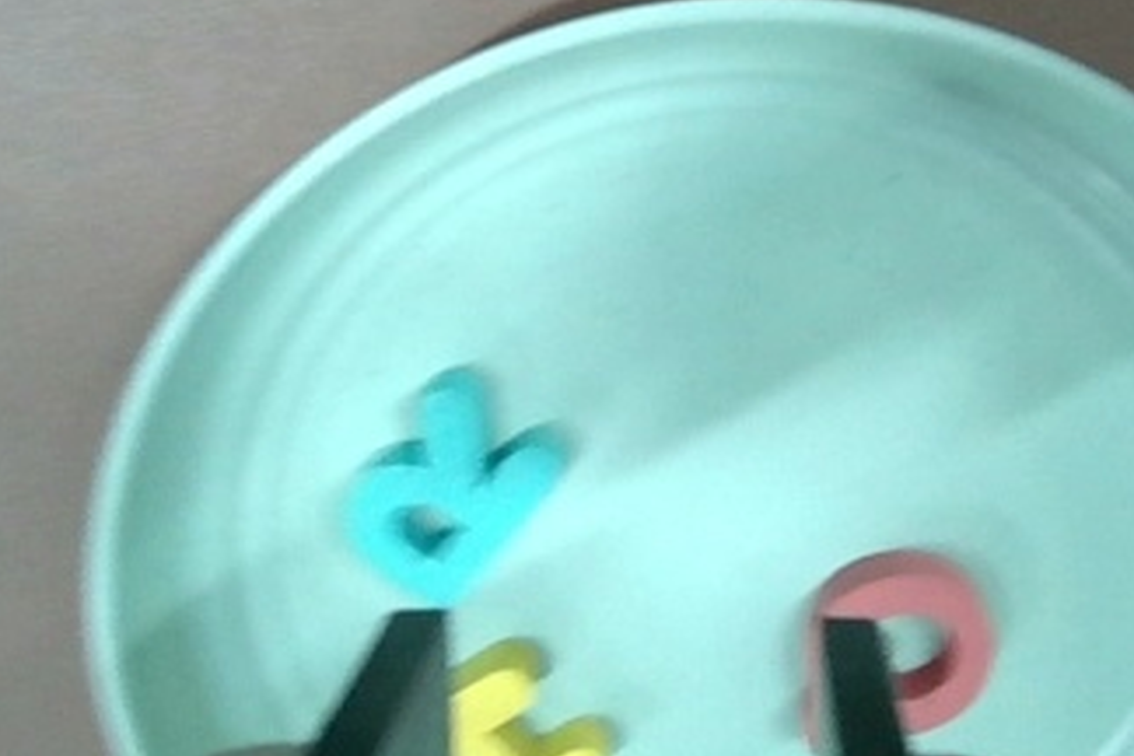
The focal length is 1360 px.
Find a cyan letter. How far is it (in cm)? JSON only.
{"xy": [453, 484], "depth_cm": 21.5}
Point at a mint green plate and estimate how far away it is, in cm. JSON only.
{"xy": [743, 243], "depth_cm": 21.2}
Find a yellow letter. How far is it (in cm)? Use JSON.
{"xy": [516, 747], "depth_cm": 23.3}
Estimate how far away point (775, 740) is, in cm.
24.0
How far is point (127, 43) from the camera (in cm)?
20.4
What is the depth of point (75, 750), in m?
0.240
